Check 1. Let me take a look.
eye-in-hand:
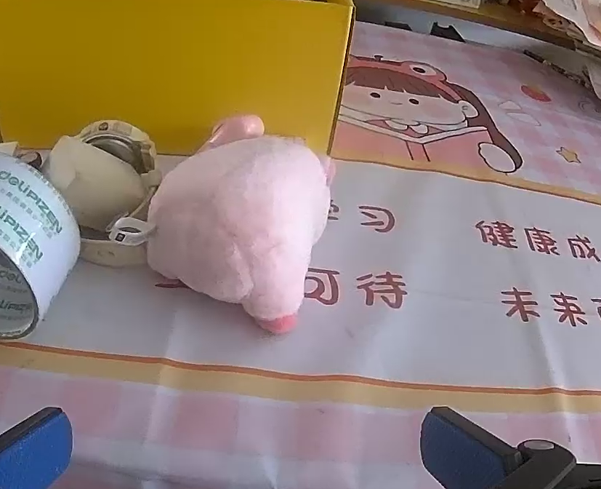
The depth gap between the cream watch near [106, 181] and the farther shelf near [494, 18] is 38 centimetres.
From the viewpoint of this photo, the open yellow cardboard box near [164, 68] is 32 centimetres away.
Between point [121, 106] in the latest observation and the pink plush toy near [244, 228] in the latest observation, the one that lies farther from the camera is point [121, 106] in the latest observation.
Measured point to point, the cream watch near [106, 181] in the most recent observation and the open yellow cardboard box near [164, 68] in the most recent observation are 9 centimetres apart.
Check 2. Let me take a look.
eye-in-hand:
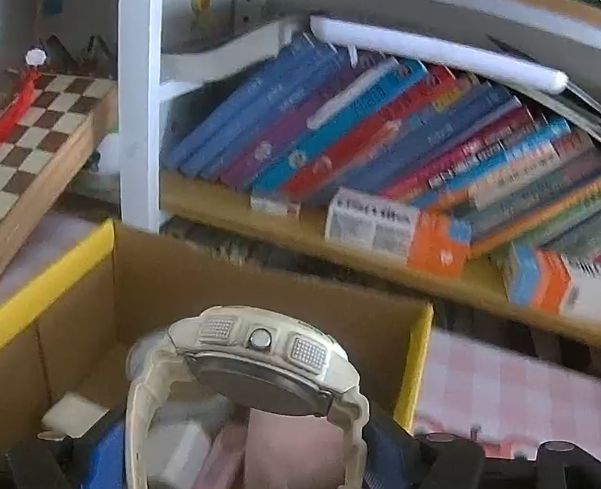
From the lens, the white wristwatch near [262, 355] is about 12 centimetres away.
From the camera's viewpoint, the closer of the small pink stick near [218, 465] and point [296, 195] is the small pink stick near [218, 465].
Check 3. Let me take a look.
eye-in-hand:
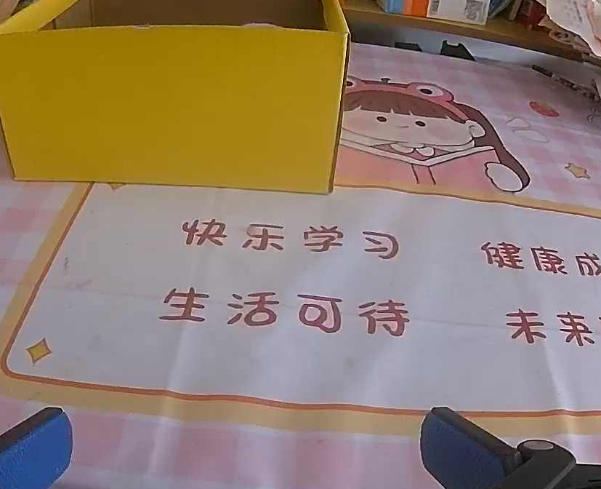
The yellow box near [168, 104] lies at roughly 33 centimetres from the camera.
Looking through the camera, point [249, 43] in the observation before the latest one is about 51 centimetres away.
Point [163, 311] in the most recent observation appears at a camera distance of 28 centimetres.
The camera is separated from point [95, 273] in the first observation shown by 27 centimetres.
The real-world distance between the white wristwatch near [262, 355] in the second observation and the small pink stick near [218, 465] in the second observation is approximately 24 centimetres.
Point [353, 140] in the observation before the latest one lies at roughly 56 centimetres from the camera.
